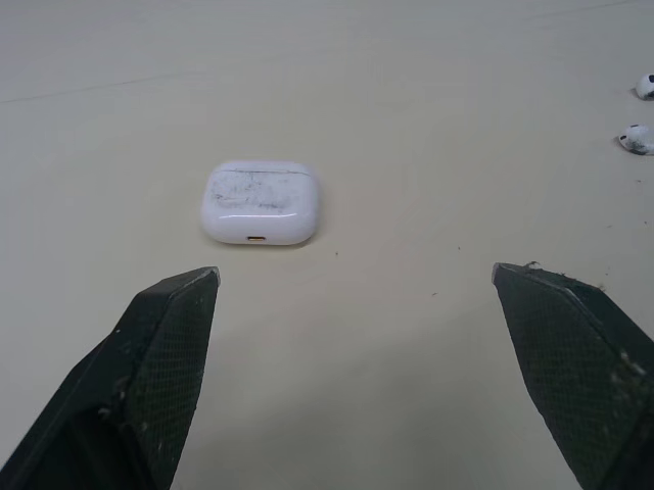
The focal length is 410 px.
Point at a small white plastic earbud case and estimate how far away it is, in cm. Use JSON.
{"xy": [258, 203], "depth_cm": 16.2}
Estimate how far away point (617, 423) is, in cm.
5.9
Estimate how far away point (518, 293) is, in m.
0.091
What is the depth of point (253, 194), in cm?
16.4
